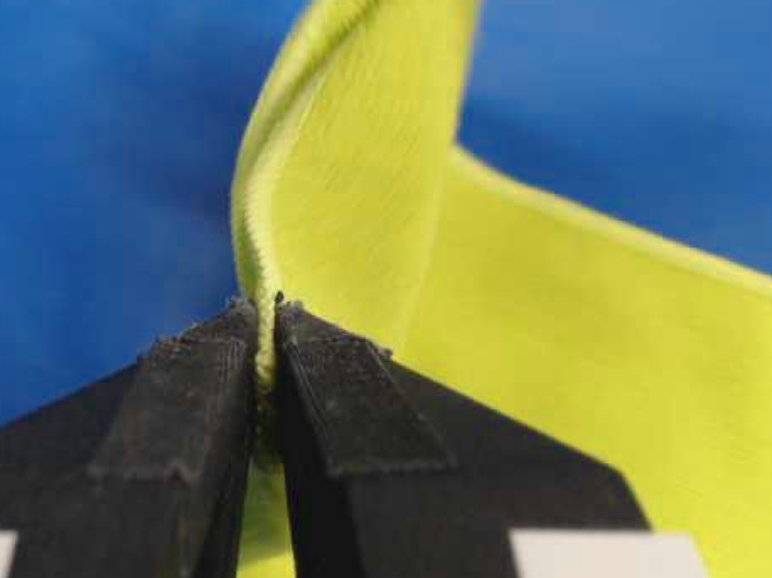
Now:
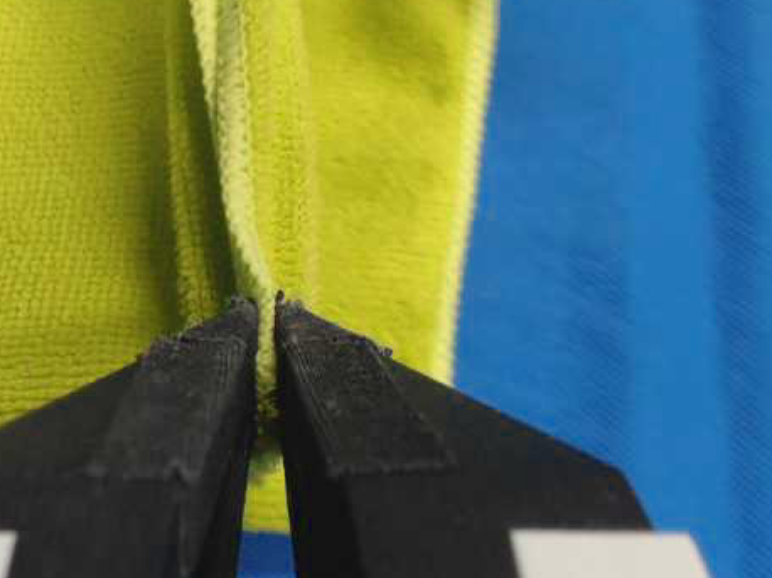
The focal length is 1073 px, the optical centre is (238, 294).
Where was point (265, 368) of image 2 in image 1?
moved
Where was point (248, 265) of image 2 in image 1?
moved
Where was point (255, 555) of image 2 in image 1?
out of view
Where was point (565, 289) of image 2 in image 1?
out of view
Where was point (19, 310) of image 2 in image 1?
out of view
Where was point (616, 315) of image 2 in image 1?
out of view
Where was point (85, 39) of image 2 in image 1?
out of view
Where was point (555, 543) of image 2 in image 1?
on the gripper
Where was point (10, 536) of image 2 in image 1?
on the gripper
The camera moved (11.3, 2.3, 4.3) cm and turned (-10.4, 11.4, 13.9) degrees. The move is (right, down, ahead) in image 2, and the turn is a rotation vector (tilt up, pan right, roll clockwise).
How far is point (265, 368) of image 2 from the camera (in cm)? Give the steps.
In image 1: it moved, so can't triangulate
Estimated depth ≈ 14.5 cm
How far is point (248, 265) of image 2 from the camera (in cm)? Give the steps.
In image 1: it moved, so can't triangulate
Estimated depth ≈ 16.1 cm
